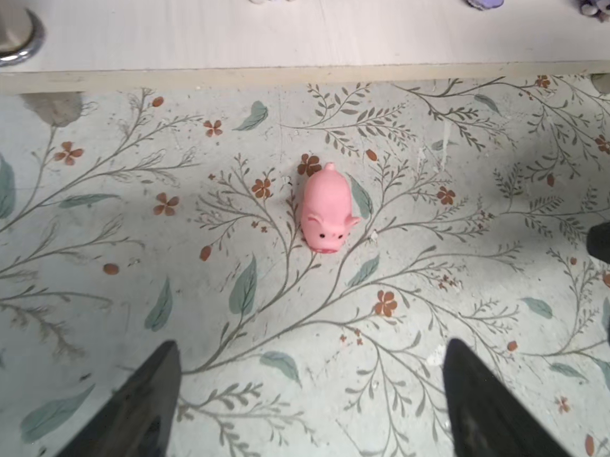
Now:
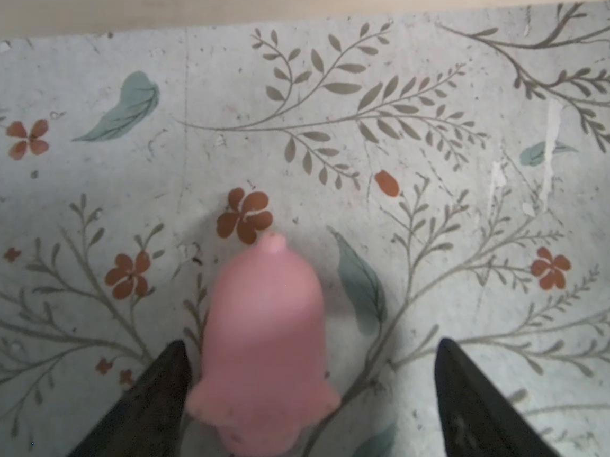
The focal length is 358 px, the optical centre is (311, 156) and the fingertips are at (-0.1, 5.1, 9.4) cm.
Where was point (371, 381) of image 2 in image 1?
[368, 237]
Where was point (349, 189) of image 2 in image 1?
[354, 156]
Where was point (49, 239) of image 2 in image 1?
[226, 171]
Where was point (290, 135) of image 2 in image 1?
[327, 131]
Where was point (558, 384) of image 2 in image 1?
[450, 244]
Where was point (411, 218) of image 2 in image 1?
[382, 170]
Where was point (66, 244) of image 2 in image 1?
[234, 173]
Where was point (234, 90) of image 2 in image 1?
[301, 110]
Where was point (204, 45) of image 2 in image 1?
[286, 90]
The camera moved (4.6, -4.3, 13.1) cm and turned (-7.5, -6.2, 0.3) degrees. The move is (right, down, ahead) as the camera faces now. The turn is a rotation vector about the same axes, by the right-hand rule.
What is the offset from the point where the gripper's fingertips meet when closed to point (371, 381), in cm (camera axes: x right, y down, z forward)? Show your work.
Same point in image 1: (368, 237)
Lens distortion: small
With the camera's turn undone = (368, 237) rotated by (7.5, 6.2, -0.3) degrees = (407, 190)
Parallax in y = 190 - 381 = -191 px
Pixels from centre = 190 - 156 = 34 px
Depth = (focal length * move down - pixels from centre * move ahead) / parallax = (358 * (-4.3) - 34 * 13.1) / (-191) = (-1539.4 - 445.4) / (-191) = -1984.8 / (-191) = 10.4 cm
Right of the camera: about 1.8 cm
Down from the camera: about 6.1 cm
Offset = (right, down, depth) - fingertips = (1.8, 6.1, 10.4) - (-0.1, 5.1, 9.4) = (1.9, 1.0, 1.0) cm
Is that point where the fingertips would close? maybe
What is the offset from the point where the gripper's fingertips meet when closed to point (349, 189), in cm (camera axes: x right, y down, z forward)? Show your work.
Same point in image 1: (354, 156)
Lens distortion: small
With the camera's turn undone = (354, 156) rotated by (7.5, 6.2, -0.3) degrees = (394, 108)
Parallax in y = 108 - 189 = -81 px
Pixels from centre = 108 - 156 = -48 px
Depth = (focal length * move down - pixels from centre * move ahead) / parallax = (358 * (-4.3) - (-48) * 13.1) / (-81) = (-1539.4 - (-628.8)) / (-81) = -910.6 / (-81) = 11.2 cm
Right of the camera = (x - centre x) * depth / focal length = (349 - 311) * 11.2 / 358 = 1.2 cm
Down from the camera = (y - centre y) * depth / focal length = (189 - 156) * 11.2 / 358 = 1.0 cm
Offset = (right, down, depth) - fingertips = (1.2, 1.0, 11.2) - (-0.1, 5.1, 9.4) = (1.3, -4.1, 1.8) cm
Is that point where the fingertips would close? no
